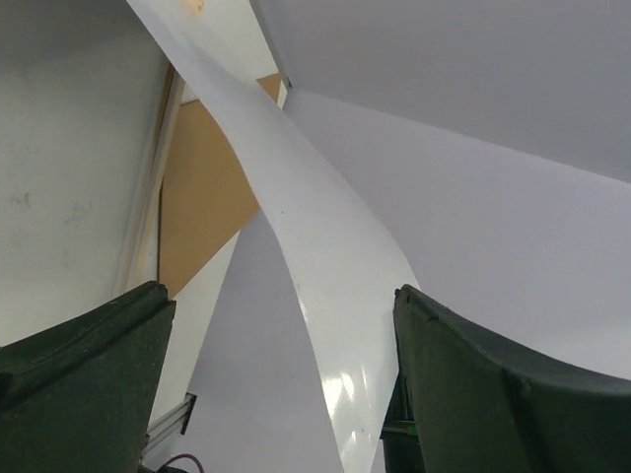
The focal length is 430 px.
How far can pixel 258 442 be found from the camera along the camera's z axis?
923 millimetres

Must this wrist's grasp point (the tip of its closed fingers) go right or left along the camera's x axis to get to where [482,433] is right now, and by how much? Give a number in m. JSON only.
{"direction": "right", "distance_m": 0.043}

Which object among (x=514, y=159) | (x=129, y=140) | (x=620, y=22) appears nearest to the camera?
(x=129, y=140)

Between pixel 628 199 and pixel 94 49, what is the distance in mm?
960

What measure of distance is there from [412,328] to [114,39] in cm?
37.9

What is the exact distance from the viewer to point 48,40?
305 mm

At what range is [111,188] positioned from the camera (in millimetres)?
434

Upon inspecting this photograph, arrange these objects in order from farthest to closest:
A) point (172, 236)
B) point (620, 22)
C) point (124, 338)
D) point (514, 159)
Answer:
point (514, 159) > point (172, 236) > point (620, 22) > point (124, 338)

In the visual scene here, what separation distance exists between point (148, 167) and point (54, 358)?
447mm

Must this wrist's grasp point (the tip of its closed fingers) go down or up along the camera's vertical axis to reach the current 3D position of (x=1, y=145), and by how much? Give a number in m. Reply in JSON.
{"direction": "up", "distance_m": 0.084}

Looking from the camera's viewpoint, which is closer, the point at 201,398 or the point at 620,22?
the point at 620,22

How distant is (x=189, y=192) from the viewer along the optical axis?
613 mm

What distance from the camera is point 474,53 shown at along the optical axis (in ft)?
2.021

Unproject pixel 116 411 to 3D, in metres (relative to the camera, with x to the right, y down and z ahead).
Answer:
(-0.049, 0.043, 0.102)

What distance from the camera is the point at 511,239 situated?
902 millimetres

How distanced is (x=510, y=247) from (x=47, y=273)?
834mm

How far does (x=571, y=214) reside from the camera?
0.885 metres

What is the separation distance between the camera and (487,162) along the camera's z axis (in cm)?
91.7

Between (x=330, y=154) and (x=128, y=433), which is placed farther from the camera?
(x=330, y=154)

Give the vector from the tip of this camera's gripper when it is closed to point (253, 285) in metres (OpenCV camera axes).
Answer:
(-0.127, 0.091, 0.803)

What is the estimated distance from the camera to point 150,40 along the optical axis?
0.419 meters

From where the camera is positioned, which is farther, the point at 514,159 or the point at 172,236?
the point at 514,159

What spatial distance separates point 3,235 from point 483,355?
1.194 feet

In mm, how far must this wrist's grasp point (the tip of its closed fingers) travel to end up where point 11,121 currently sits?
274

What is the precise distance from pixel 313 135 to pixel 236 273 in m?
0.357

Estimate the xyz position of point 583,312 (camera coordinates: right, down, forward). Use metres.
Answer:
(0.540, 0.155, 0.881)

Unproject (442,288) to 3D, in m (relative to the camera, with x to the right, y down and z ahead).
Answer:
(0.266, 0.110, 0.914)
